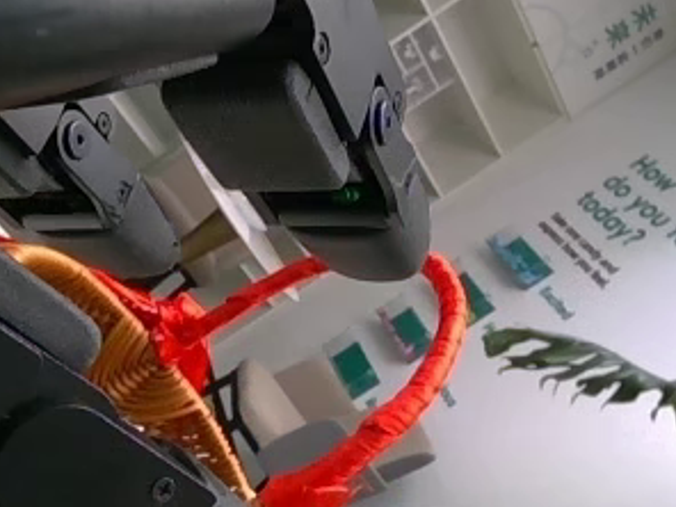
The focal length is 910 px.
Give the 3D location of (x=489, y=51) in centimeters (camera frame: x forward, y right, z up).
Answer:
(412.9, 67.1, 90.4)

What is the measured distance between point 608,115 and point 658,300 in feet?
3.431

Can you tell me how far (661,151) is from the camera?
3.740m

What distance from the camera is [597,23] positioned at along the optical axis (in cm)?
395.4

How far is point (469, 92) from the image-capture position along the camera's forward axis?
413.7 centimetres

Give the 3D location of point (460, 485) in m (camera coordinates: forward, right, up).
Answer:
(3.201, 0.423, -0.814)

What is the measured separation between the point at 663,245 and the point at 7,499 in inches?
140.62

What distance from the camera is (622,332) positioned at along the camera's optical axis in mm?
3291

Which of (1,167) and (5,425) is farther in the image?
(1,167)

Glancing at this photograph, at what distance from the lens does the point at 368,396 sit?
3.668m

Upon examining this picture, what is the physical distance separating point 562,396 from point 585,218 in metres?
0.830

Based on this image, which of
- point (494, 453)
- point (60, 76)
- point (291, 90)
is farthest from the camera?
point (494, 453)

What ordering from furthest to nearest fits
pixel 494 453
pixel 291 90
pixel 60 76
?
pixel 494 453 → pixel 291 90 → pixel 60 76

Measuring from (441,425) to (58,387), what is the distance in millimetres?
3389

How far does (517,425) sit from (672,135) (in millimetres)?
1400

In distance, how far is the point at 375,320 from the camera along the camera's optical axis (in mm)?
3919

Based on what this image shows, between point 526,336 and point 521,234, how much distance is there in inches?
64.20

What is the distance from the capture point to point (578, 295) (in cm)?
348.7

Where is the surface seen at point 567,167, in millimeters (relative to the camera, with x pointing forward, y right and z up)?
(3949, 969, 364)

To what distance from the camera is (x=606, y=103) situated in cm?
407.2

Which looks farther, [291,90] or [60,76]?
[291,90]

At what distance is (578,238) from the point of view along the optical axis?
3.661m

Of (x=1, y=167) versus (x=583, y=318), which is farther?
(x=583, y=318)
